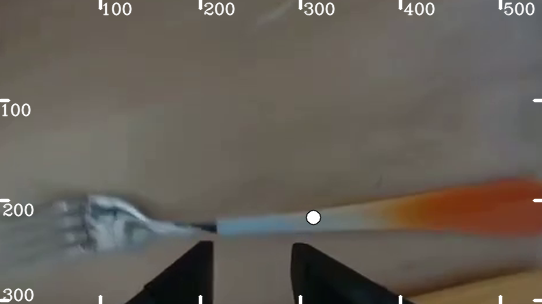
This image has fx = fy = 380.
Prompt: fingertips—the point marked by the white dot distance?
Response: 3.0 cm

